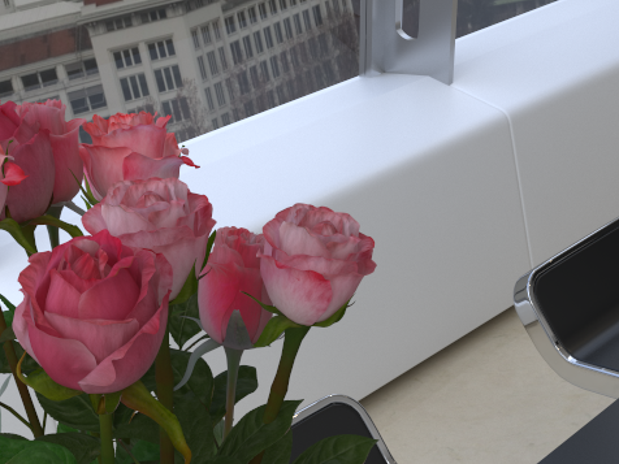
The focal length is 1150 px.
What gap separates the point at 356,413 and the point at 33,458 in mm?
1028

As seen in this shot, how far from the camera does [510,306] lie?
347 cm

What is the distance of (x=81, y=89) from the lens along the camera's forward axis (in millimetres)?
2985

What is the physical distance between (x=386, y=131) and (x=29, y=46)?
100cm

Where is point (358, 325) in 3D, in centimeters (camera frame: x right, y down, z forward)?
(13, 25, 309)

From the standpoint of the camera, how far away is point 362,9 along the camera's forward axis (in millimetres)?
3547

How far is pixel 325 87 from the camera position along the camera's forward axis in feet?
11.8

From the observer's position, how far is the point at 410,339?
10.6 ft

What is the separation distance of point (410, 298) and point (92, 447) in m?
2.64

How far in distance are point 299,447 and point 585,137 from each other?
7.81ft

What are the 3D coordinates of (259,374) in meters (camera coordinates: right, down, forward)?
(-0.12, 0.35, 2.91)

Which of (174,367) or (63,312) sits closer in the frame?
(63,312)

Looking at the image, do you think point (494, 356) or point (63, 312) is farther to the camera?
point (494, 356)

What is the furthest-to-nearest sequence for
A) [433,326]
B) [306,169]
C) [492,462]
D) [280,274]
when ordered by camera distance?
[433,326] → [306,169] → [492,462] → [280,274]

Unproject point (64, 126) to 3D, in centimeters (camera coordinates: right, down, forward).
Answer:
(-14, -6, 66)

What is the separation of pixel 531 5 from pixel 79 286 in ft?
12.7

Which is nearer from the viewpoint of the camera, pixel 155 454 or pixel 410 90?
pixel 155 454

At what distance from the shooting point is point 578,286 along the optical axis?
174 centimetres

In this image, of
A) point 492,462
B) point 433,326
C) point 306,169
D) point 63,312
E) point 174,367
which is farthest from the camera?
point 433,326

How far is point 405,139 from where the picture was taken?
10.5ft

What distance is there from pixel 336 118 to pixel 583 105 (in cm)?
83

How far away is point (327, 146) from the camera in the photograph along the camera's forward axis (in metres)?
3.16

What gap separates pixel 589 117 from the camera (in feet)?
11.8
